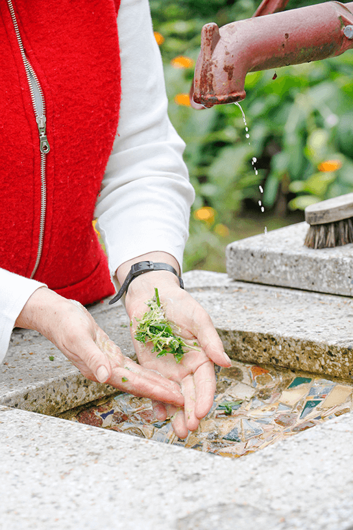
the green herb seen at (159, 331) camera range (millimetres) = 870
